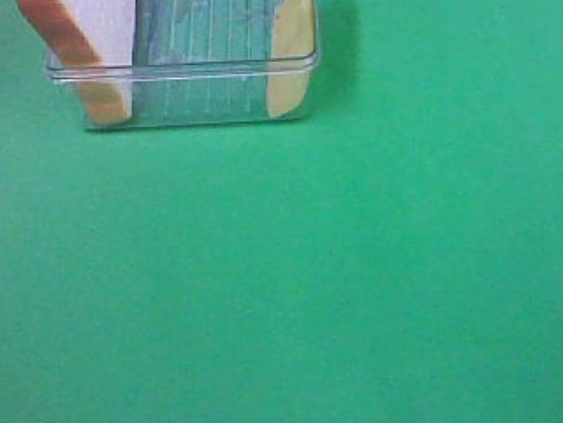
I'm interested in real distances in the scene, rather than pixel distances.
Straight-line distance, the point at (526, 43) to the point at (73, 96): twenty-five centimetres.
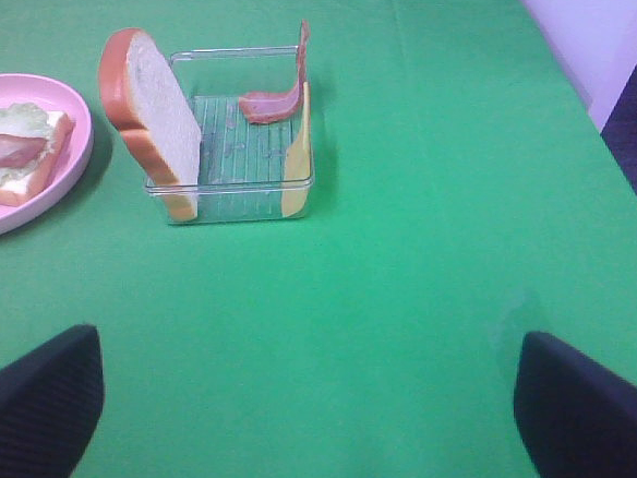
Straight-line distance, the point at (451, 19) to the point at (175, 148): forty centimetres.
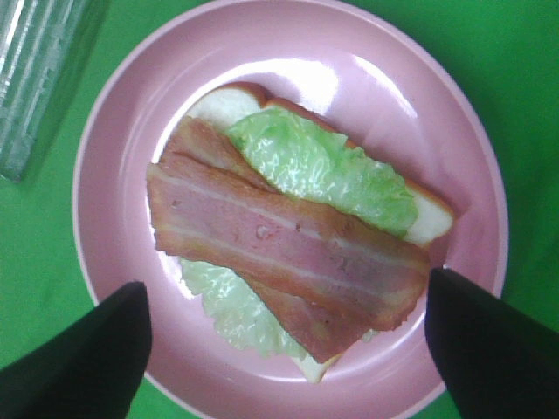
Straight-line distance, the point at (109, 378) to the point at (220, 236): ten centimetres.
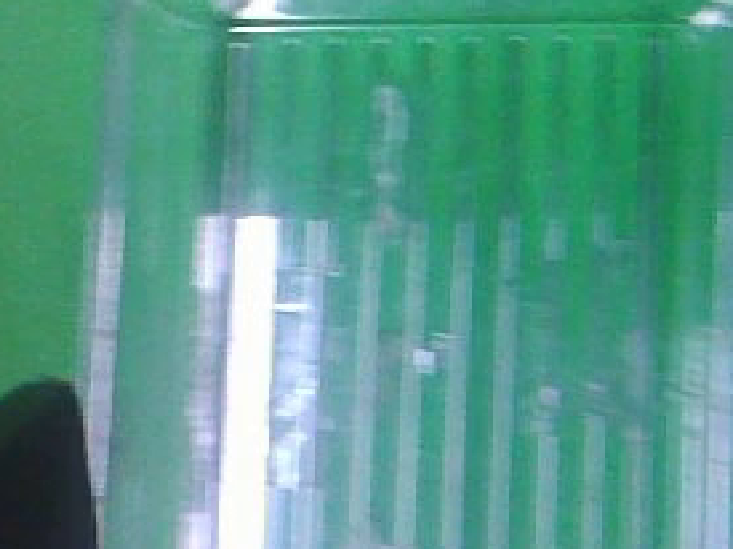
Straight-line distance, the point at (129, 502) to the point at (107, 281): five centimetres.
